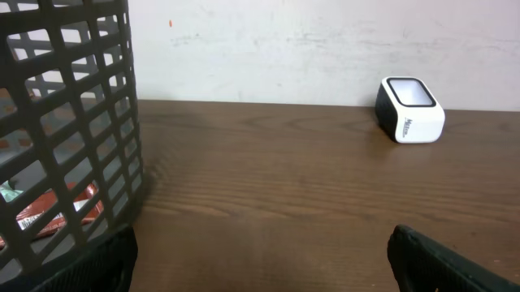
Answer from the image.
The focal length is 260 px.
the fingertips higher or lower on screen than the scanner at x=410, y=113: Lower
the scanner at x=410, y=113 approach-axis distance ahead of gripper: 355 mm
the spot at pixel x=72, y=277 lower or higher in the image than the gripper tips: Lower
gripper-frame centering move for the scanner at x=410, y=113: Right: 253 mm, then down: 74 mm
